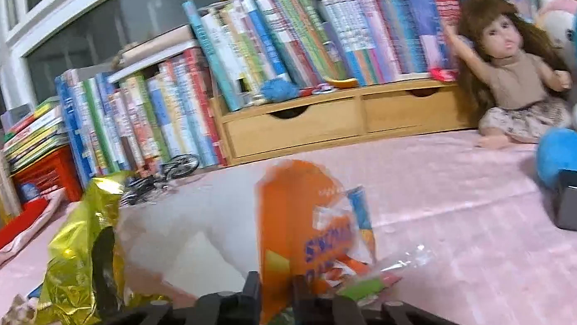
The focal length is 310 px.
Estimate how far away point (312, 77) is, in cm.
54.1
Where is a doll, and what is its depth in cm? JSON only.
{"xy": [511, 65], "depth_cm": 31.9}
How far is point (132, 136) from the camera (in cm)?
58.9
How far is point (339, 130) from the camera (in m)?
0.51
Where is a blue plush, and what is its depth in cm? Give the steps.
Position in the image: (278, 90)
Edges: (262, 94), (295, 85)
Span in pixels = sqrt((295 - 262)^2 + (94 - 85)^2) = 34 px
True span ≈ 6.0 cm
Distance from the camera = focal length * true span / span in pixels = 310 * 6.0 / 34 = 54.7 cm
